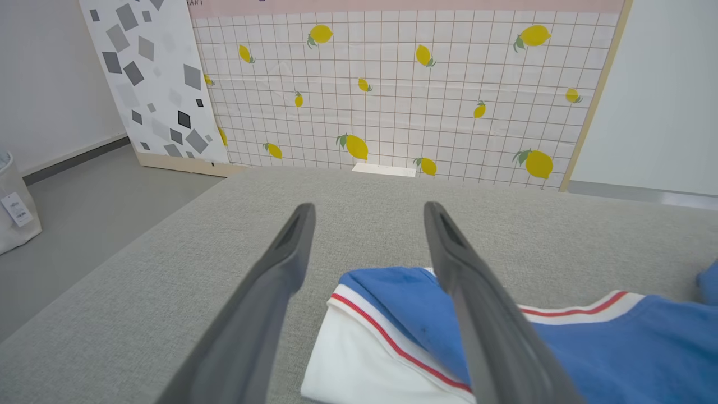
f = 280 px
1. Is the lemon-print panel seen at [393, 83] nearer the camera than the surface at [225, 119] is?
Yes
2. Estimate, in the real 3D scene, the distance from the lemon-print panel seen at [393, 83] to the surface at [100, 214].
117.8 cm
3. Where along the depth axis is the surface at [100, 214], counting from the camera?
100.2 cm
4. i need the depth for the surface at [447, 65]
77.7 cm
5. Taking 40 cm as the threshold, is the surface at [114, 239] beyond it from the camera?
Yes
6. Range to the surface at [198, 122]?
112.3 cm
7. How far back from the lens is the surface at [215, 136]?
113.4 cm
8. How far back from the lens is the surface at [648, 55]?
75.7 cm
